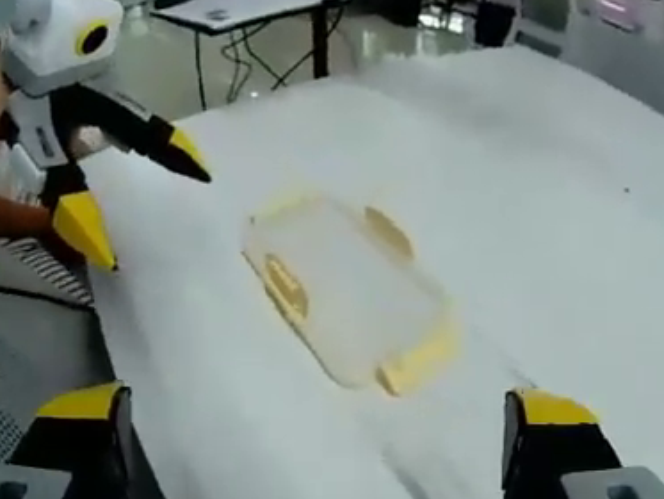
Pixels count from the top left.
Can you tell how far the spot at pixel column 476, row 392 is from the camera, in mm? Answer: I'd say 229 millimetres.
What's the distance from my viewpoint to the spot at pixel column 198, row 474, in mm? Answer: I'd say 186 millimetres.
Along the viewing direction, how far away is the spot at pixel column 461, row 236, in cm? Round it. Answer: The spot at pixel column 461, row 236 sits about 34 centimetres away.
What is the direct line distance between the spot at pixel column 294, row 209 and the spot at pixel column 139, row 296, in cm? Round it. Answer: Close to 17 centimetres.
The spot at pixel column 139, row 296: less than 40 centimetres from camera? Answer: Yes
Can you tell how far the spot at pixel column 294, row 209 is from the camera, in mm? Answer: 361 millimetres.
